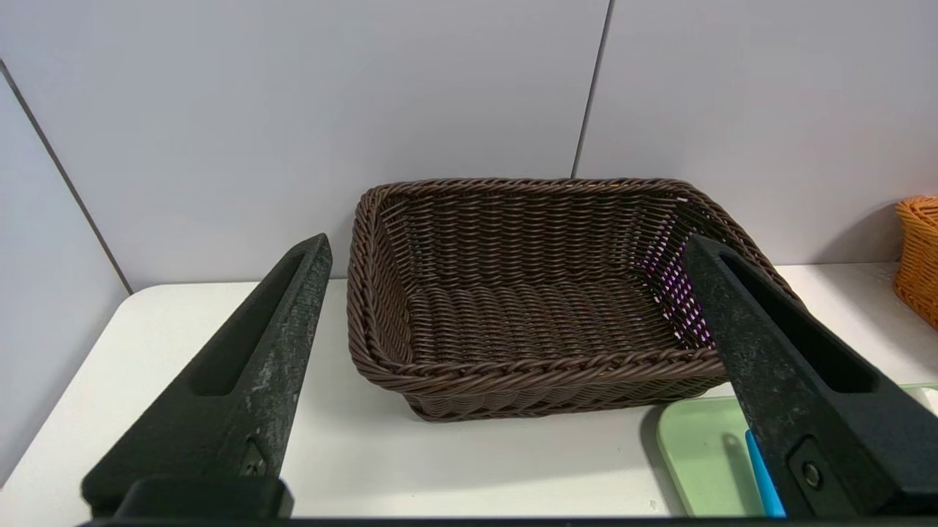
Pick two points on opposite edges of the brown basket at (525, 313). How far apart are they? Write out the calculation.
Real span ≈ 18.9 cm
Opposite edges: (571, 180), (571, 411)
Span in pixels = 411 - 180 = 231 px
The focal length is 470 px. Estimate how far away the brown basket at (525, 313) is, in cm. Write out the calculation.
Depth = focal length · real span / span in pixels = 470 · 18.9 / 231 = 38.5 cm
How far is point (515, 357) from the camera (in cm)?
38.3
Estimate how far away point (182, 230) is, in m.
0.413
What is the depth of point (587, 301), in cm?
43.6
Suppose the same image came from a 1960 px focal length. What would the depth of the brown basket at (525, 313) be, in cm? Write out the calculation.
Depth = focal length · real span / span in pixels = 1960 · 18.9 / 231 = 160.4 cm
